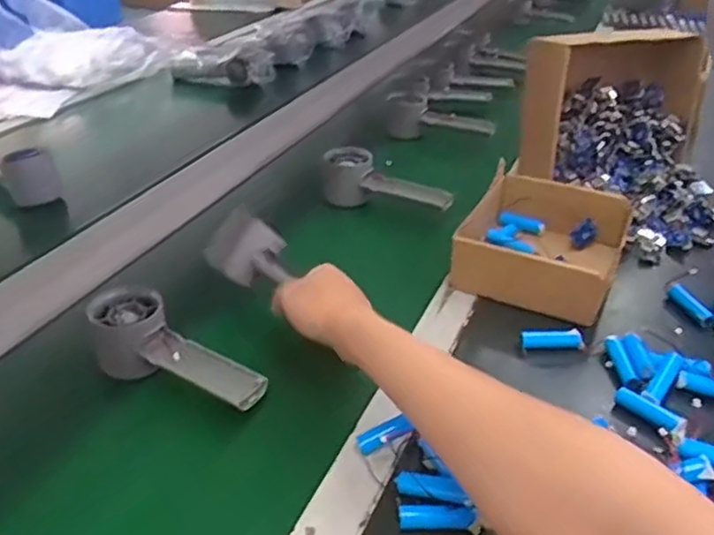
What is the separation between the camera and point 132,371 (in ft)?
1.725

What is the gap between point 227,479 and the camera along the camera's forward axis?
1.634 feet

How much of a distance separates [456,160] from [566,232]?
0.244 metres

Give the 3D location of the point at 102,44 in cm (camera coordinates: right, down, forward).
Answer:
(-43.1, -37.7, 114.2)

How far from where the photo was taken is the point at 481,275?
61.9 cm

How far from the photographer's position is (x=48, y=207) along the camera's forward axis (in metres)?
0.787

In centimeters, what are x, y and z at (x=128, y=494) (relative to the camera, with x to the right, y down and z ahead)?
(-16.6, 16.5, 49.1)

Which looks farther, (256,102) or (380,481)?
(256,102)

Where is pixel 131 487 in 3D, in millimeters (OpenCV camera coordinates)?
(-165, 161, 493)

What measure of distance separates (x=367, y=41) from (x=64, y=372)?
1.084 m

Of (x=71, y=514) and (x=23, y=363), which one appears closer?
(x=71, y=514)

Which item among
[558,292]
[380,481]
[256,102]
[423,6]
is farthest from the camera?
[423,6]

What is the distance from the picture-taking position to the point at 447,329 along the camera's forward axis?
59.3 cm

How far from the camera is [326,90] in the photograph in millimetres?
965

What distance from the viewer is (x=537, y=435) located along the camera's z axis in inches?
12.51

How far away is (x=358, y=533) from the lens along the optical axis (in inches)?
16.56

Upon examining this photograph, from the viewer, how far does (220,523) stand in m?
0.492

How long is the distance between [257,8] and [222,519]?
1.303 metres

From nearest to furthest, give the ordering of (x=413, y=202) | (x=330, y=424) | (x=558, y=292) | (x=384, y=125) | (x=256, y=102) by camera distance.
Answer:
1. (x=330, y=424)
2. (x=558, y=292)
3. (x=413, y=202)
4. (x=384, y=125)
5. (x=256, y=102)

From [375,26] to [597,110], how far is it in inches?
29.94

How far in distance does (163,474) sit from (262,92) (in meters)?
0.798

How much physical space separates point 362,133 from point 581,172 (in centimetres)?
31.1

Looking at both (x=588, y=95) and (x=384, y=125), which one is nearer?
(x=588, y=95)
